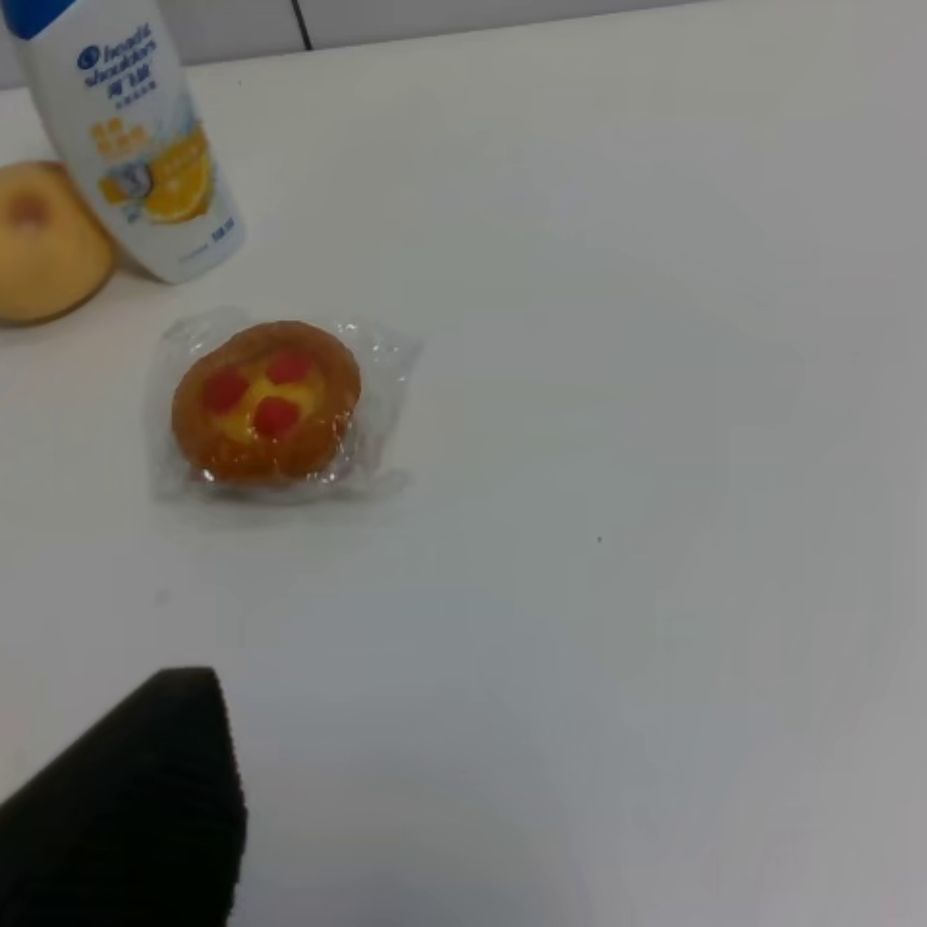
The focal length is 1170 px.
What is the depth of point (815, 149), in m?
0.593
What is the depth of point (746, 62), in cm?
64.2
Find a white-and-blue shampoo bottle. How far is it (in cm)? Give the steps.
Pixel: (126, 132)
Opposite edges: (59, 154), (194, 102)
Size in pixels = √((194 - 59)² + (154 - 102)²) = 145 px
True size ≈ 6.0 cm
Depth = focal length · true size / size in pixels = 1170 · 6.0 / 145 = 48.4 cm
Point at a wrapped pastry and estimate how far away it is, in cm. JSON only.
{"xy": [269, 406], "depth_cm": 45.8}
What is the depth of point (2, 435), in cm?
49.4
